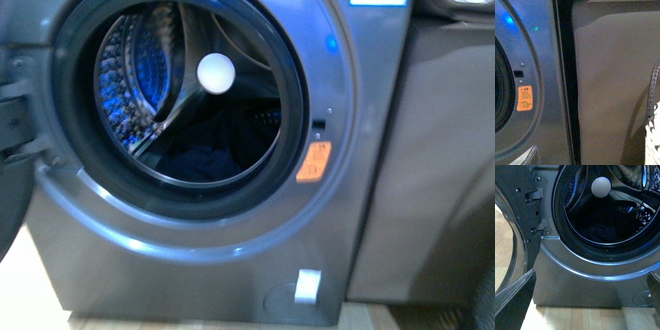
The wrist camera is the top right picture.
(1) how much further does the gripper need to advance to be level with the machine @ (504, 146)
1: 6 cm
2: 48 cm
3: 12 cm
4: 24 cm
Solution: 4: 24 cm
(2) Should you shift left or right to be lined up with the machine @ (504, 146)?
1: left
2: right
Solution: 1: left
